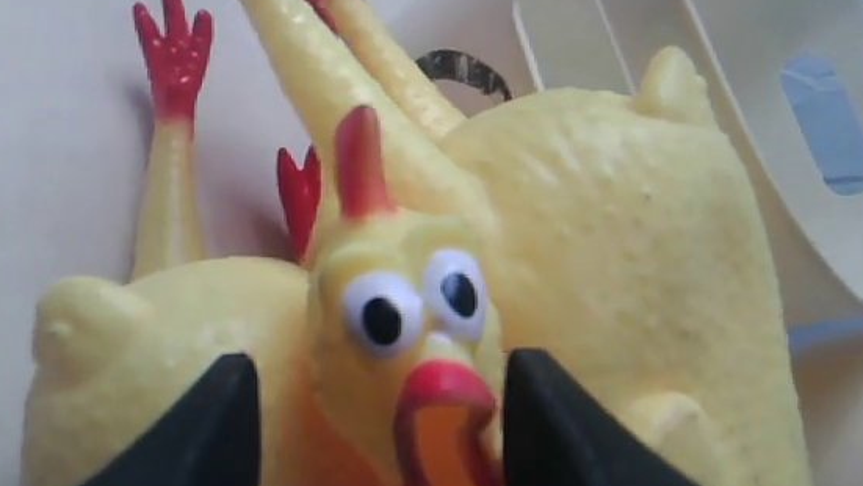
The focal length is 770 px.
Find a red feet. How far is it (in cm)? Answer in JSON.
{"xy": [177, 54], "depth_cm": 23.6}
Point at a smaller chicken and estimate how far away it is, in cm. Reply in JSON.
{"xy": [373, 347], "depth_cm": 10.5}
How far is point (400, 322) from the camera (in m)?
0.10
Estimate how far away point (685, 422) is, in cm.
14.8
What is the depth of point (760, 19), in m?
0.40
